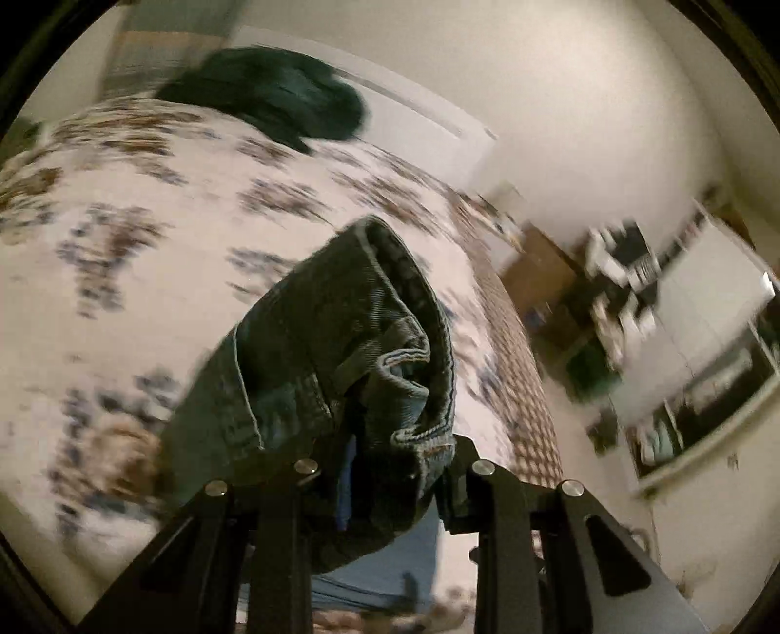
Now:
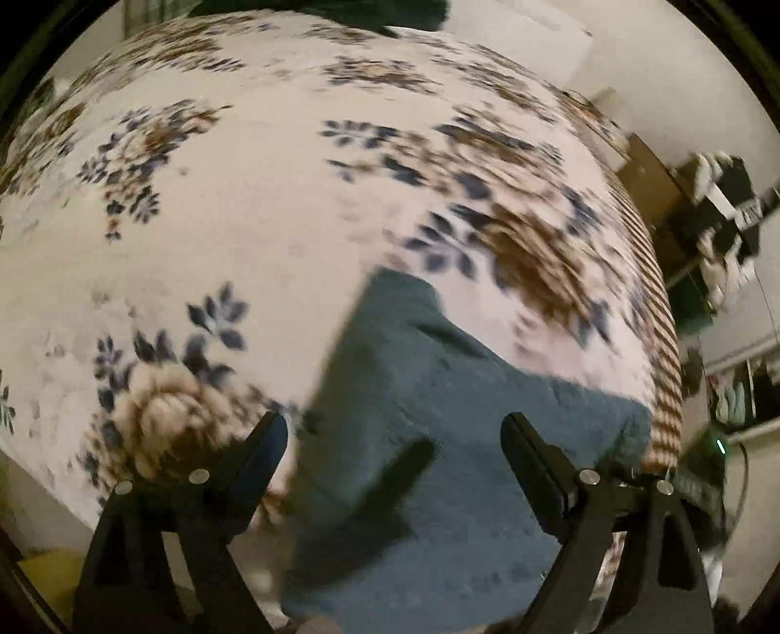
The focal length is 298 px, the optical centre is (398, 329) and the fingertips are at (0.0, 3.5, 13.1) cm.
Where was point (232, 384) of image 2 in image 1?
[163, 431]
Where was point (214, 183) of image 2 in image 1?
[156, 293]
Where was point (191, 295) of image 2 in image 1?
[138, 370]
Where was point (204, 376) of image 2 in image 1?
[145, 424]
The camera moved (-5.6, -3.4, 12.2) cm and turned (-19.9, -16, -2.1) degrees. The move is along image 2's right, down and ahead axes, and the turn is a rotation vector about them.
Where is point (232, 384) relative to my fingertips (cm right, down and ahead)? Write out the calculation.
Match in image 1: (163, 431)
Lens distortion: too large to triangulate
Depth ~ 17.8 cm
Right of the camera ~ -11.3 cm
Down from the camera ~ 3.7 cm
From the fingertips = (right, down, depth) - fingertips = (-11.3, 3.7, 17.8) - (0.0, 3.5, 13.1) = (-11.3, 0.2, 4.7) cm
Between the fingers? no
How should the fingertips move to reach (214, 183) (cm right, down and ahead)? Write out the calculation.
Match in image 1: (156, 293)
Lens distortion: too large to triangulate
Depth ~ 21.8 cm
Right of the camera ~ -17.5 cm
Down from the camera ~ -14.0 cm
From the fingertips = (right, down, depth) - fingertips = (-17.5, -14.0, 21.8) - (0.0, 3.5, 13.1) = (-17.5, -17.5, 8.7) cm
Between the fingers? no
